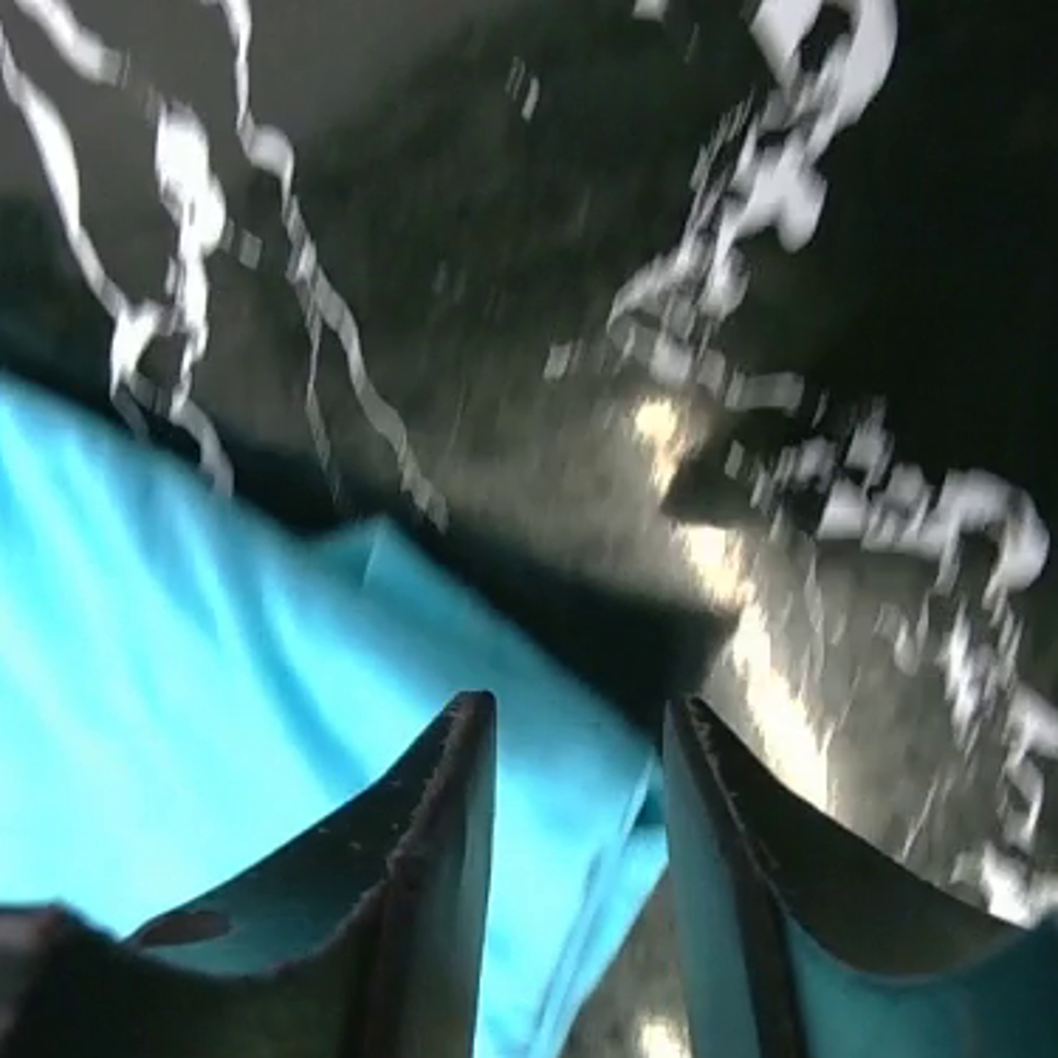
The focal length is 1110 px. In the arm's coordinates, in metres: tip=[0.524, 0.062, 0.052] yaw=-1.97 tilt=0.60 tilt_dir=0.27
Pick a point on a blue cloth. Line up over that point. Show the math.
Blue cloth: pixel (43, 675)
Going straight down, the gripper lands at: (670, 609)
Gap right in the image ≈ -0.121 m
Gap up in the image ≈ -0.025 m
Image right, in the arm's axes = (cos(yaw), sin(yaw)) = (cos(-1.97), sin(-1.97)) = (-0.389, -0.921)
Image up, in the arm's axes = (-sin(yaw), cos(yaw)) = (0.921, -0.389)
Move = gap right * image right + gap up * image up = -0.121 * (-0.389, -0.921) + (-0.025) * (0.921, -0.389) = (0.024, 0.121) m
Target = tip + move = (0.524, 0.062) + (0.024, 0.121) = (0.548, 0.183) m
Distance to move = sqrt(0.024^2 + 0.121^2) = 0.123 m
Lined up before moving (within 0.02 m)? 0.123 >= 0.02, so no
